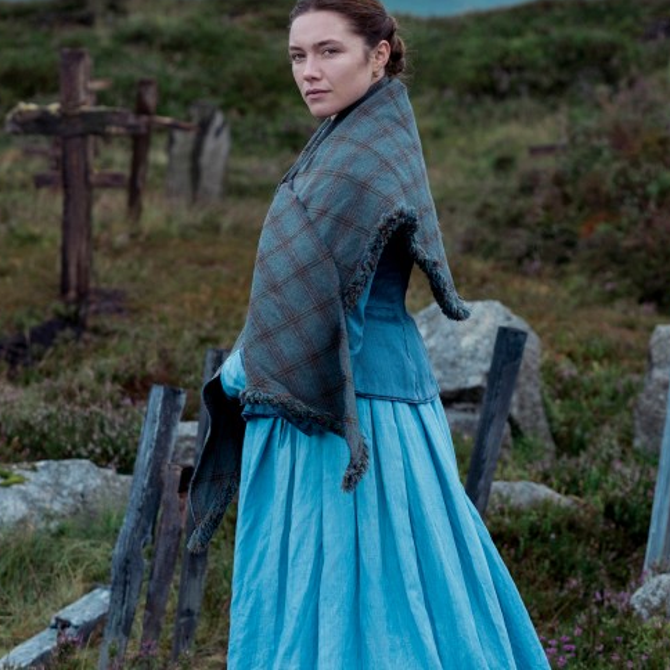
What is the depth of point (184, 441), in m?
6.22
